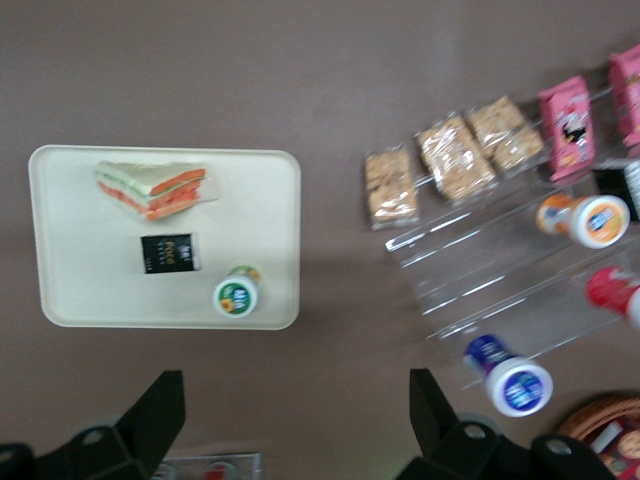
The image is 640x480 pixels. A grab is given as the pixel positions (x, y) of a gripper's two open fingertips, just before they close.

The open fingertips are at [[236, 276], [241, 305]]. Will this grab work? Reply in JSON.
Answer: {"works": false, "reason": "too_narrow"}

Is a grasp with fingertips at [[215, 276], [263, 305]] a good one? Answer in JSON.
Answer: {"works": true}

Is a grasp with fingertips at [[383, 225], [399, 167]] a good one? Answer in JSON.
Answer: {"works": false, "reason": "too_narrow"}

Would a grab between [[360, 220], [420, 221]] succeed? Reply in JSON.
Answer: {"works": true}

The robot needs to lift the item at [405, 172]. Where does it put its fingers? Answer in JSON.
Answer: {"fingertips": [[362, 192], [419, 201]]}

